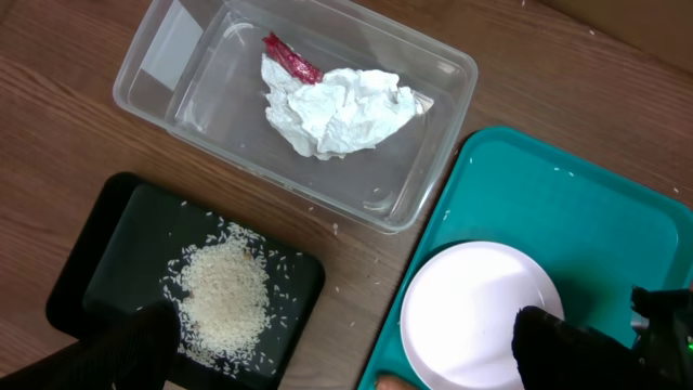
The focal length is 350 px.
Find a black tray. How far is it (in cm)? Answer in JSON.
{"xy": [143, 222], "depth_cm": 42.3}
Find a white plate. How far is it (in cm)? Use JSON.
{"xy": [482, 280], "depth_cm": 41.6}
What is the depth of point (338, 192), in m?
0.425
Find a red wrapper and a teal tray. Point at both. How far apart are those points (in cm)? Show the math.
Red wrapper: pixel (299, 68), depth ≈ 39.2 cm
Teal tray: pixel (533, 199), depth ≈ 42.6 cm
Difference across the image ≈ 31.5 cm
Depth difference = 42.6 - 39.2 = 3.4 cm
Distance = sqrt(difference across the image^2 + depth difference^2) = sqrt(31.5^2 + 3.4^2) = 31.7 cm
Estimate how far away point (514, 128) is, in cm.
43.6
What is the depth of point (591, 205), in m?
0.425
